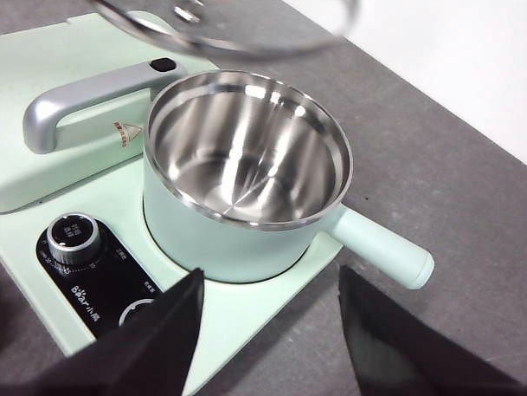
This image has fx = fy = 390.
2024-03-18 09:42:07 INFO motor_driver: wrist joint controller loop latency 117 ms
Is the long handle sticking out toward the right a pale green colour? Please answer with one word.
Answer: Yes
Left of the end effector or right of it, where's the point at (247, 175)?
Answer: Left.
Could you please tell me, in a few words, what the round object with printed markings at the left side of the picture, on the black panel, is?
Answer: A control knob
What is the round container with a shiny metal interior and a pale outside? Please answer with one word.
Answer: Pot
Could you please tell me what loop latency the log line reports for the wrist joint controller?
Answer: The log line reports a loop latency of 117 ms.
